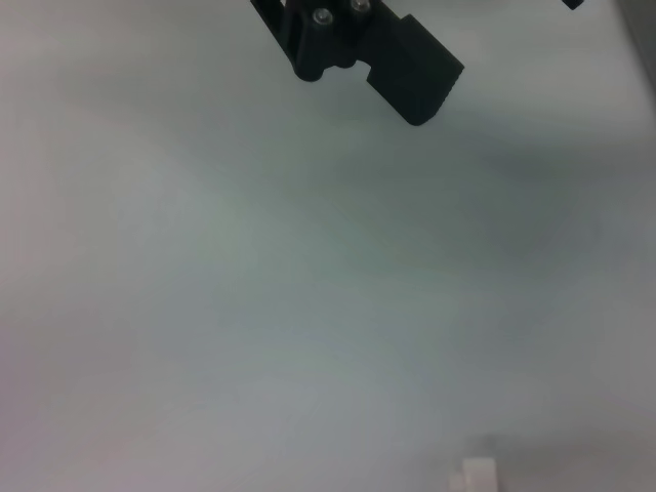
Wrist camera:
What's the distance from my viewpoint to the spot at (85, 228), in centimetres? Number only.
24.2
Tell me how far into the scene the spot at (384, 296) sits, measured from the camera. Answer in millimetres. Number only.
228
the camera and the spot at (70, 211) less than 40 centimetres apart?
yes
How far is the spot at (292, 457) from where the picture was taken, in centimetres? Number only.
20.2
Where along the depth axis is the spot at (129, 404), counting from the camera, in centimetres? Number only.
21.1
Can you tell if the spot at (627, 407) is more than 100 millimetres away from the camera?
yes
